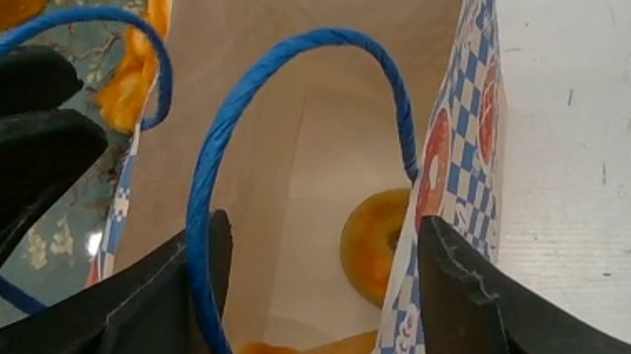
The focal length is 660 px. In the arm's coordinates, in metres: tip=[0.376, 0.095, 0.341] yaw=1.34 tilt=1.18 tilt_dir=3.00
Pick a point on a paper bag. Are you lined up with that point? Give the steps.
Paper bag: at (312, 147)
Going straight down, the gripper lands at: (436, 311)
Offset right in the image ≈ -0.089 m
Offset up in the image ≈ 0.119 m
Image right, in the arm's axes = (cos(yaw), sin(yaw)) = (cos(1.34), sin(1.34)) = (0.229, 0.973)
Image up, in the arm's axes = (-sin(yaw), cos(yaw)) = (-0.973, 0.229)
Move = offset right * image right + offset up * image up = -0.089 * (0.229, 0.973) + 0.119 * (-0.973, 0.229) = (-0.136, -0.059) m
New position = tip + move = (0.376, 0.095) + (-0.136, -0.059) = (0.240, 0.036) m
Distance to move = sqrt((-0.136)^2 + (-0.059)^2) = 0.148 m
Lined up (within 0.02 m)? 0.148 >= 0.02, so no
